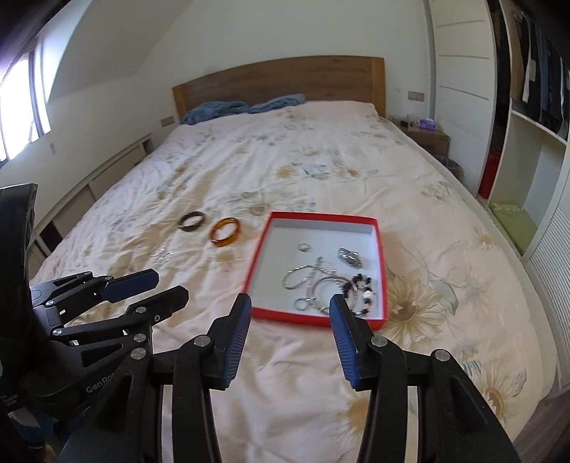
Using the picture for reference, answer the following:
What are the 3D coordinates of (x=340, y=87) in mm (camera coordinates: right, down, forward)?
(410, -1264, 1428)

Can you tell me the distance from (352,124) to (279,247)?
1.015m

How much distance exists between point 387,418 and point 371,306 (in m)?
0.279

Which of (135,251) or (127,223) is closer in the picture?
(135,251)

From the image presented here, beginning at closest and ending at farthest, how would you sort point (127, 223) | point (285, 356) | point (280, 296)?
1. point (285, 356)
2. point (280, 296)
3. point (127, 223)

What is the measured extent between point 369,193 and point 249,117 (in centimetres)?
115.7

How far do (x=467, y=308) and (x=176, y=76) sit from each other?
7.864ft

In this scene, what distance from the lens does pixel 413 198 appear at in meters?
0.464

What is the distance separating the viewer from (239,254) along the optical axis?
1.376ft

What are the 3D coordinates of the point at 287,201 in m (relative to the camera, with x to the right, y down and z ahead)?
(-0.006, -0.100, 0.521)

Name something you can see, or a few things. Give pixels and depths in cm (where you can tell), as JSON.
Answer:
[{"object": "clear bracelet", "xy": [162, 254]}, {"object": "amber bangle", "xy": [225, 232]}, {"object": "dark bangle", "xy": [192, 220]}, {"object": "nightstand", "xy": [426, 134], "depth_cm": 131.2}]

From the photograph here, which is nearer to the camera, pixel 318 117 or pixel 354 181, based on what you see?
pixel 354 181

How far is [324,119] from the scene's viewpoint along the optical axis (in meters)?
1.158

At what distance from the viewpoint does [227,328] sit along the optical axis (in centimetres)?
8.9

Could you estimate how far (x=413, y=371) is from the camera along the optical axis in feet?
0.209

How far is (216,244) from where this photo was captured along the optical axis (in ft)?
1.467

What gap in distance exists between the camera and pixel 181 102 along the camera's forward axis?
154.7 cm

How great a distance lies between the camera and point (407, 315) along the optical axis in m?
0.281
